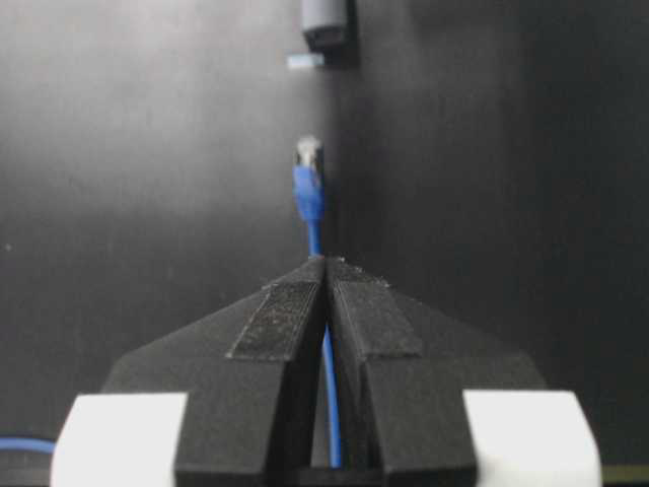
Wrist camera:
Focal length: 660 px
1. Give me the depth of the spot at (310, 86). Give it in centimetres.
about 31.9 cm
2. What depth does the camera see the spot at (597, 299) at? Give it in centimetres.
about 28.6 cm
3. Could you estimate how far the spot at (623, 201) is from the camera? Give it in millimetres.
about 295 mm
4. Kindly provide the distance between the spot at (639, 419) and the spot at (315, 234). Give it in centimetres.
about 15.7 cm
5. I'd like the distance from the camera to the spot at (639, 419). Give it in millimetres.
about 274 mm
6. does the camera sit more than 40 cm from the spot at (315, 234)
no
